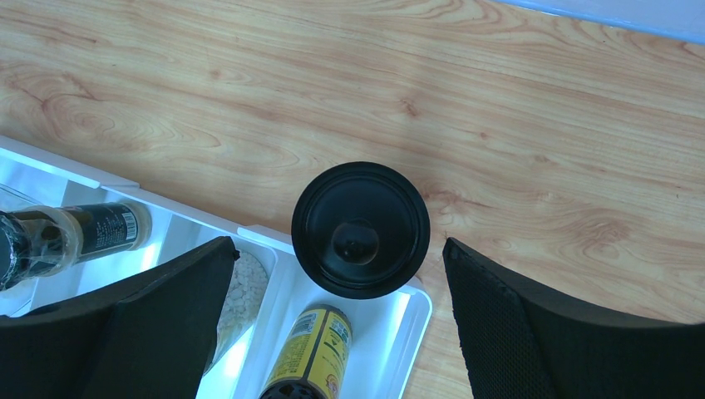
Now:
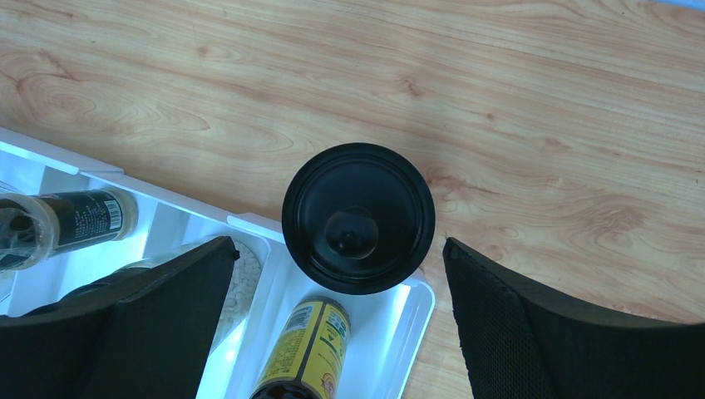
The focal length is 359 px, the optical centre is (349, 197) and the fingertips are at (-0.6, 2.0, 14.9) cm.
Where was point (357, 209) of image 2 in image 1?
[360, 221]
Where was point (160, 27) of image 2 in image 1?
[176, 52]
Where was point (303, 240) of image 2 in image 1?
[311, 249]
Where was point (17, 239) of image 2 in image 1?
[47, 248]
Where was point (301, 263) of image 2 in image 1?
[308, 270]
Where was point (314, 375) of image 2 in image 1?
[319, 375]
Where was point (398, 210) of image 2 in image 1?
[397, 222]
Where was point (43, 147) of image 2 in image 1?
[66, 162]
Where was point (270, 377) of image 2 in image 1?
[278, 377]
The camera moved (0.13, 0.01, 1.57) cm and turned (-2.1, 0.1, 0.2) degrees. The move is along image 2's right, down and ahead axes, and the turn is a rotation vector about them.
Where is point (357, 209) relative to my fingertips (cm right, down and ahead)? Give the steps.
Match in image 1: (360, 221)
Lens distortion: small
With the camera's turn undone = (360, 221) rotated by (2.1, -0.1, -0.2) degrees = (359, 208)
Shift in x = 359 − 357 = 2 px, too small to triangulate
Estimated depth ≈ 13.6 cm
Right of the camera = (x − centre x) × depth / focal length = (357 − 349) × 13.6 / 359 = 0.3 cm
Down from the camera = (y − centre y) × depth / focal length = (209 − 197) × 13.6 / 359 = 0.5 cm
From the fingertips = (right, down, depth) − fingertips = (0.3, 0.5, 13.6) − (-0.6, 2.0, 14.9) = (0.9, -1.5, -1.3) cm
Between the fingers? no
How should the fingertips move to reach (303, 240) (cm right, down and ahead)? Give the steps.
Match in image 1: (311, 249)
Lens distortion: small
With the camera's turn undone = (311, 249) rotated by (2.1, -0.1, -0.2) degrees = (311, 236)
Shift in x = 311 − 303 = 8 px, too small to triangulate
Estimated depth ≈ 14.6 cm
Right of the camera = (x − centre x) × depth / focal length = (303 − 349) × 14.6 / 359 = -1.9 cm
Down from the camera = (y − centre y) × depth / focal length = (240 − 197) × 14.6 / 359 = 1.7 cm
From the fingertips = (right, down, depth) − fingertips = (-1.9, 1.7, 14.6) − (-0.6, 2.0, 14.9) = (-1.3, -0.3, -0.3) cm
Between the fingers? yes
